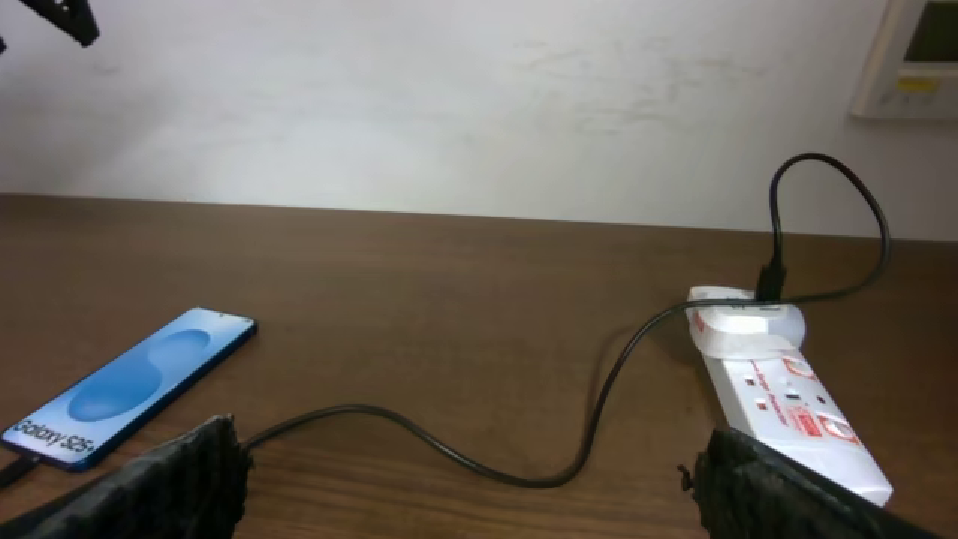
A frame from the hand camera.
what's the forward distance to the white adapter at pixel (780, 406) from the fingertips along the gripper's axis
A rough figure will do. about 7 in
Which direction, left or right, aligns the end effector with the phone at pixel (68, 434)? left
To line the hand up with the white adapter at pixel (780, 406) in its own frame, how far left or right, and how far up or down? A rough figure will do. right 7 in and down 5 in
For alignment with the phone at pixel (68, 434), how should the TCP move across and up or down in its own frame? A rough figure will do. left 10 in and down 6 in
